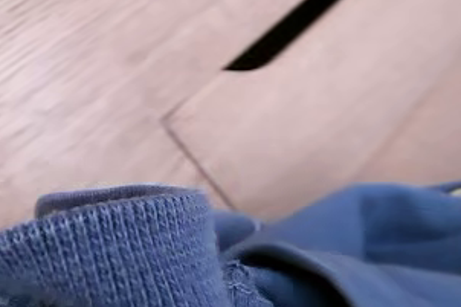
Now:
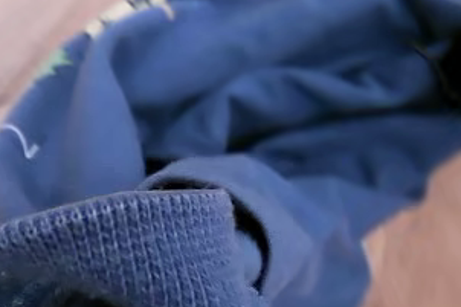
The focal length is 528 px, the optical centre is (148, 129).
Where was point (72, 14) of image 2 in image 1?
[369, 168]
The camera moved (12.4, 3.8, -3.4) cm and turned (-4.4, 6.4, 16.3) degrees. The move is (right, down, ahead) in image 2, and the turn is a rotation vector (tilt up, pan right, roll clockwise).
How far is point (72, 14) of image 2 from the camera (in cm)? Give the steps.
Same point in image 1: (369, 168)
Lens distortion: small
Corrected for the turn = (369, 168) rotated by (4.4, -6.4, -16.3) degrees = (300, 74)
Parallax in x = 300 − 72 = 228 px
Pixels from centre = 300 − 148 = 152 px
Depth = (focal length × move right − pixels from centre × move ahead) / parallax = (528 × 12.4 − 152 × (-3.4)) / 228 = (6547.2 − (-516.8)) / 228 = 7064 / 228 = 31.0 cm
